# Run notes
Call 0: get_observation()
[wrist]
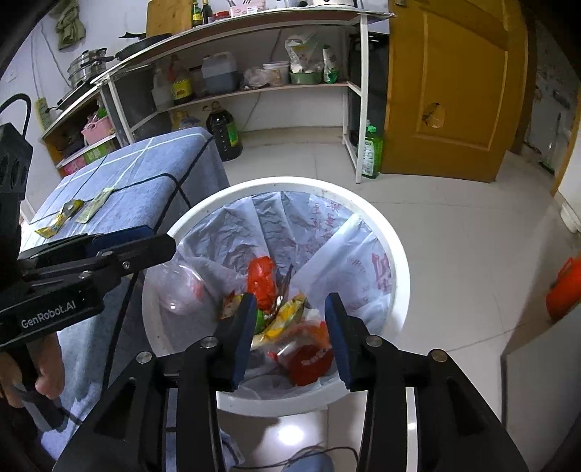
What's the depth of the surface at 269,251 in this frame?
~0.31 m.
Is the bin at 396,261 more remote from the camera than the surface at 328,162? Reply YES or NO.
NO.
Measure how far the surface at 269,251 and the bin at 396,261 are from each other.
~0.18 m.
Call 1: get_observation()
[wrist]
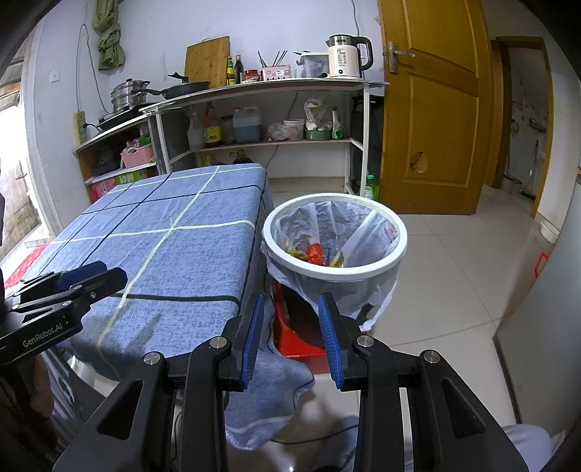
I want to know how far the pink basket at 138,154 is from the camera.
~0.91 m.
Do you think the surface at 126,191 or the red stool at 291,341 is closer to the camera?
The red stool at 291,341.
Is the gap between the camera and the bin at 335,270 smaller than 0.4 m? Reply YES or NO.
YES.
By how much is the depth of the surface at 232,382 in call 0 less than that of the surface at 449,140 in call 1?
0.85 m.
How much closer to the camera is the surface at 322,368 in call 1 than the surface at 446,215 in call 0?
0.25 m.
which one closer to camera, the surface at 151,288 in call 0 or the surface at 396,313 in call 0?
The surface at 396,313 in call 0.
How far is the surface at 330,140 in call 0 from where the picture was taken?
~1.18 m.
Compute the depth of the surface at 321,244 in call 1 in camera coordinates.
~0.50 m.
